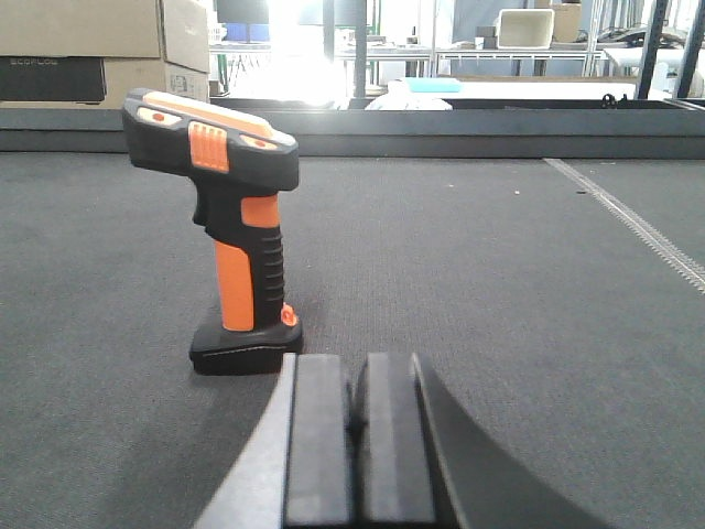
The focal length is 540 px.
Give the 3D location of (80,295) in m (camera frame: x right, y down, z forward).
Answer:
(-0.242, 0.045, 0.489)

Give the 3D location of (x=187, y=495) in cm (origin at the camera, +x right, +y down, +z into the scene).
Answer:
(-8.6, 13.0, 28.5)

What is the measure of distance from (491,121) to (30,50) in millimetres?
809

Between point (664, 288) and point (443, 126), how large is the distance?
1.724 feet

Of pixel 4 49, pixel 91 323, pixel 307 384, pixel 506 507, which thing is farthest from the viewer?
pixel 4 49

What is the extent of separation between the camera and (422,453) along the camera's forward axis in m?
0.087

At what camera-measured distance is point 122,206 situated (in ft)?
2.376

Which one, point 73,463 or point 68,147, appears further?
point 68,147

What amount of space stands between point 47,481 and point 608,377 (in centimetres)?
34.8

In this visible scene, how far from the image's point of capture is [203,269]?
0.543 m

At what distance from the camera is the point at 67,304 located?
47.4cm

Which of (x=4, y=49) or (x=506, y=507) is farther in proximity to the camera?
(x=4, y=49)

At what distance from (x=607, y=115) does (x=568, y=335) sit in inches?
24.86

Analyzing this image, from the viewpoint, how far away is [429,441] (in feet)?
0.286

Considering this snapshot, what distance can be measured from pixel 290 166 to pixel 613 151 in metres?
0.793

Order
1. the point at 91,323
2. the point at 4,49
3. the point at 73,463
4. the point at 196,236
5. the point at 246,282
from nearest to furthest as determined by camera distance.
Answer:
the point at 73,463, the point at 246,282, the point at 91,323, the point at 196,236, the point at 4,49

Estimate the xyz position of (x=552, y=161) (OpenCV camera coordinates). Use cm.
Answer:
(34.1, -14.4, 93.6)

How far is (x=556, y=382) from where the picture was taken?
367 millimetres

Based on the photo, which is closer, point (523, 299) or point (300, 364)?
point (300, 364)

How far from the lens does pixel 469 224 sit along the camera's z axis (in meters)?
0.658

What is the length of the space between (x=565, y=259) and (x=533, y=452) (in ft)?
0.953

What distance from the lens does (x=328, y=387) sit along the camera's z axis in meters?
0.104

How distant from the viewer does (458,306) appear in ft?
1.524
